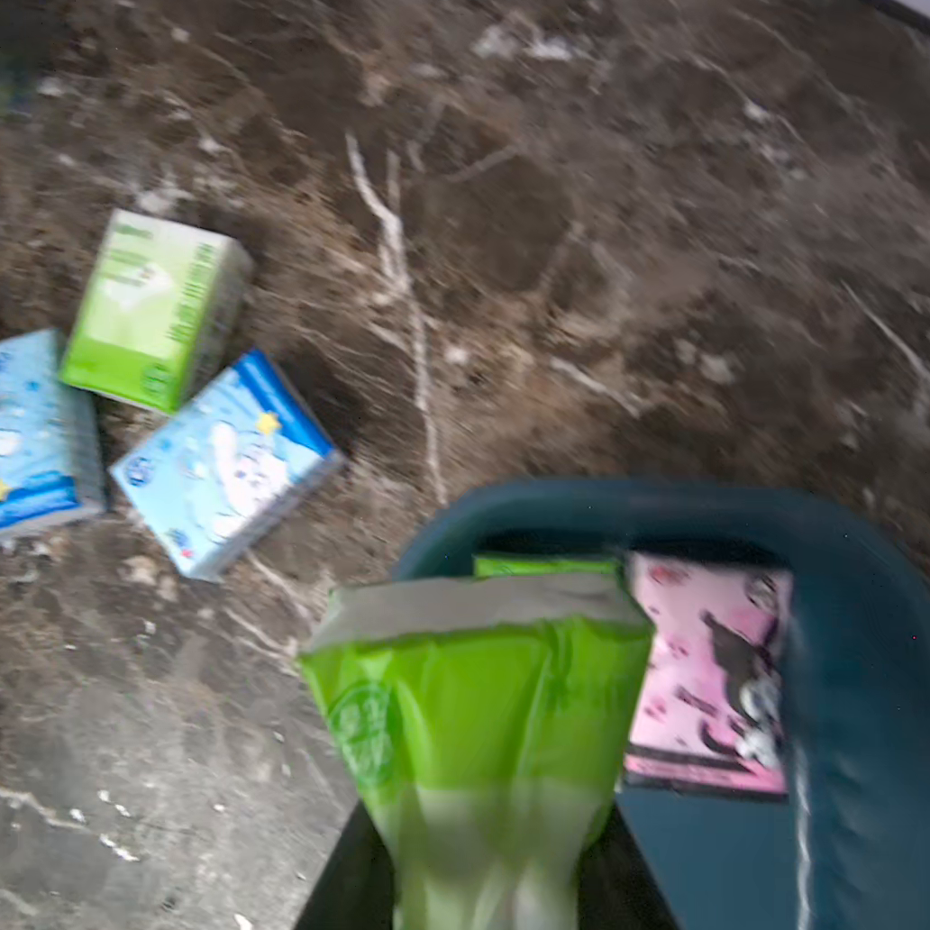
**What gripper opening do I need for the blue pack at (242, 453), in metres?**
Maybe 0.072 metres.

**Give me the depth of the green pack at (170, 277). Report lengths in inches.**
9.7 inches, roughly.

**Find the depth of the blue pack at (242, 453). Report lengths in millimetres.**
Close to 234 millimetres.

